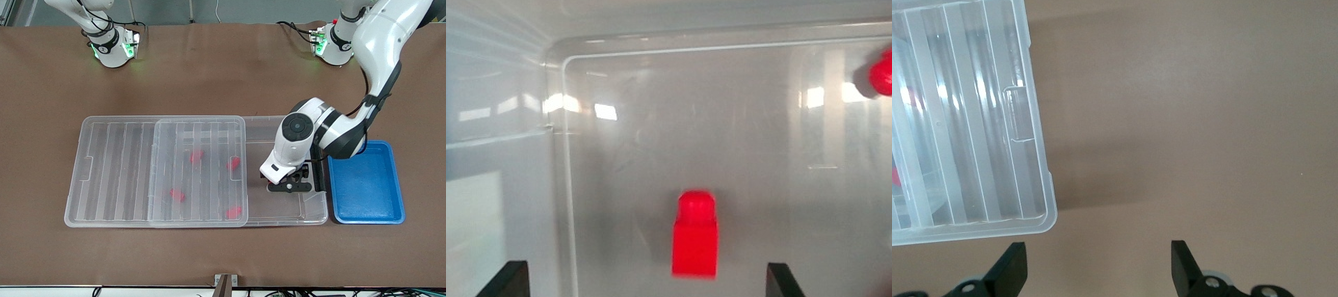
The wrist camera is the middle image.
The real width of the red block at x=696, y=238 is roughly 0.031 m.
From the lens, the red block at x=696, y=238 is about 0.274 m away.
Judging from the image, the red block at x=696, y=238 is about 0.060 m long.
